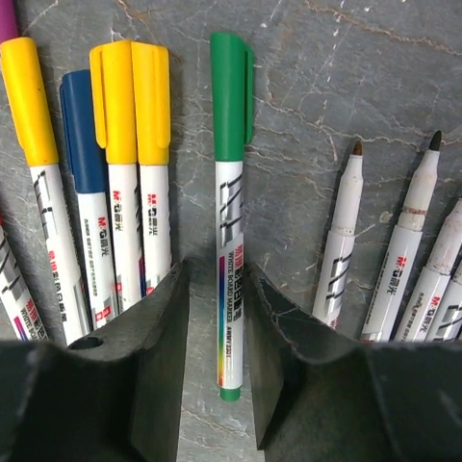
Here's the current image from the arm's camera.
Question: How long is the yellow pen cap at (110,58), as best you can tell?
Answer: That's around 4 centimeters.

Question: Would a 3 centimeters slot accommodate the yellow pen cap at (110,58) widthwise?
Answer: yes

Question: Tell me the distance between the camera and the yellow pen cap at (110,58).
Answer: 12 centimeters, roughly.

